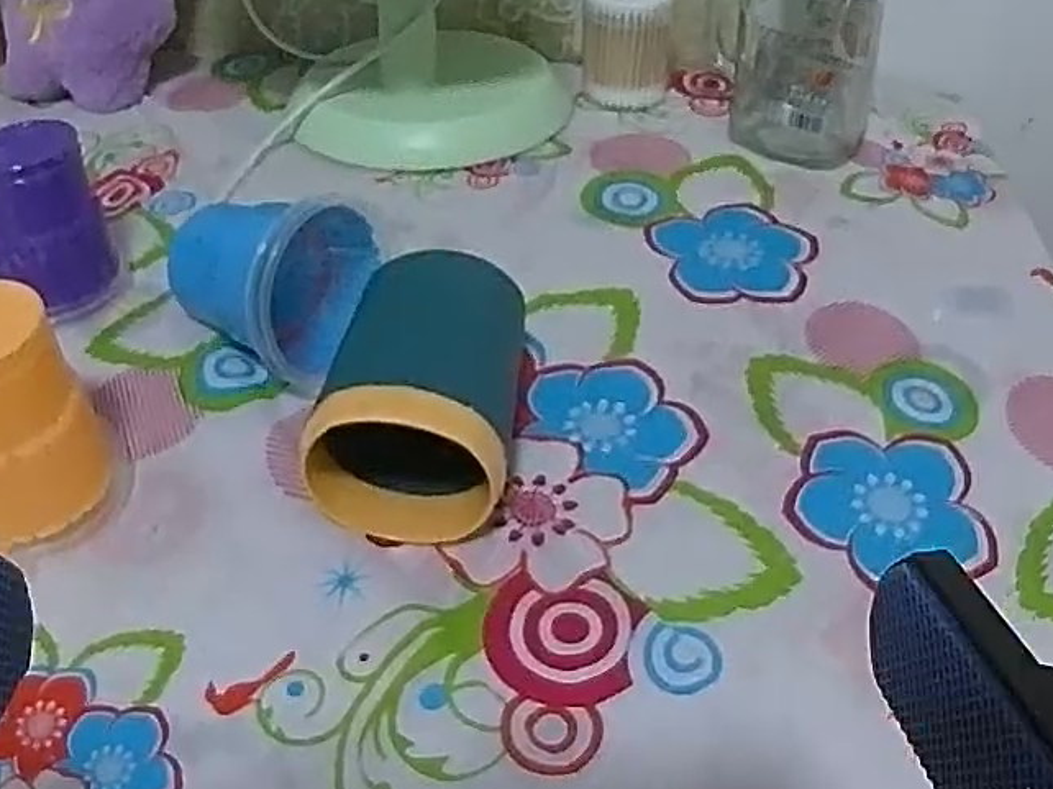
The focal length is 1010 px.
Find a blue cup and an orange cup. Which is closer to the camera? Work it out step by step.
Blue cup: pixel (325, 261), depth: about 43.2 cm
Orange cup: pixel (25, 461), depth: about 31.3 cm
Comparison: 31.3 < 43.2
Answer: orange cup
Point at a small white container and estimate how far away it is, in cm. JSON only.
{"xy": [625, 9], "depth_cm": 58.8}
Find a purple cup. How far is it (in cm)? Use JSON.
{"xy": [43, 223], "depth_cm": 42.5}
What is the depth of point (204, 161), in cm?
58.0
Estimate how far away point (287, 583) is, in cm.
32.1
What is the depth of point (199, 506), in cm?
35.0
